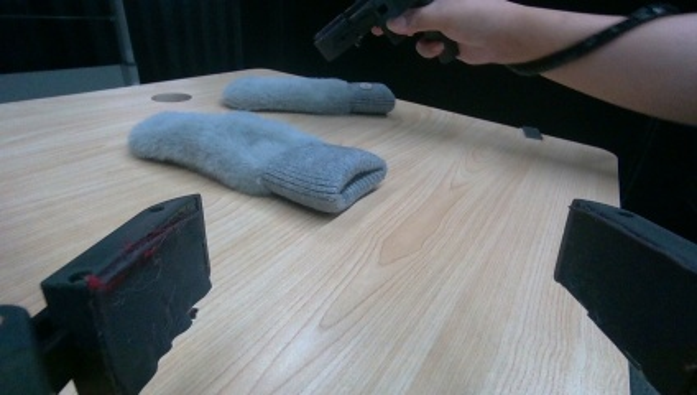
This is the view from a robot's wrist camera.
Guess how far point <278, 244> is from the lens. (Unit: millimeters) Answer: Around 221 millimeters.
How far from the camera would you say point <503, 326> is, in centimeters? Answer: Roughly 17.6 centimeters.
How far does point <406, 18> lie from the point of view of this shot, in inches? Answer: It's about 13.8 inches away.
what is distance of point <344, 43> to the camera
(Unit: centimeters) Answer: It's roughly 36.1 centimeters from the lens.
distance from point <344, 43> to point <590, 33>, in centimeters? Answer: Straight line: 22.7 centimeters.
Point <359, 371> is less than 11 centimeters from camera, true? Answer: no
